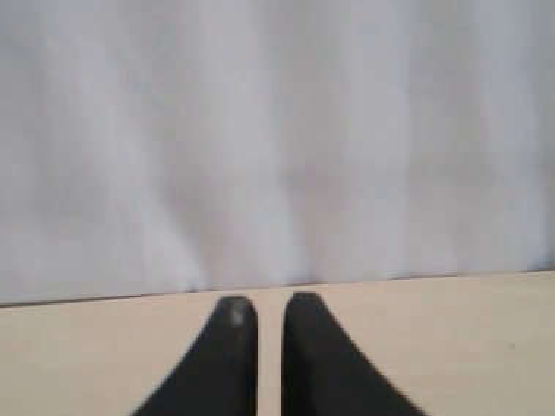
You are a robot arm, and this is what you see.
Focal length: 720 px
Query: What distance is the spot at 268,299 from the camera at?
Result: 70.5 centimeters
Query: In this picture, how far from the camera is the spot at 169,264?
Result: 71.9 centimeters
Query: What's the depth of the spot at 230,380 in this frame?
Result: 8.7 centimeters
